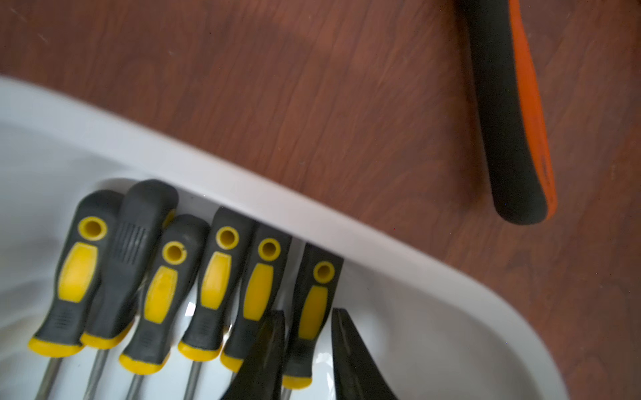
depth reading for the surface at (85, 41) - 3.4 in
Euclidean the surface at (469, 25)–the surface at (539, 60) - 1.9 in
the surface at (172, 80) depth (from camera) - 3.6 in
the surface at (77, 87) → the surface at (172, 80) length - 1.4 in
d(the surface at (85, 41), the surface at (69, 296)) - 3.6 in
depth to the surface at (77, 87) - 3.4 in
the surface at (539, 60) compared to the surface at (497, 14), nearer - the surface at (497, 14)
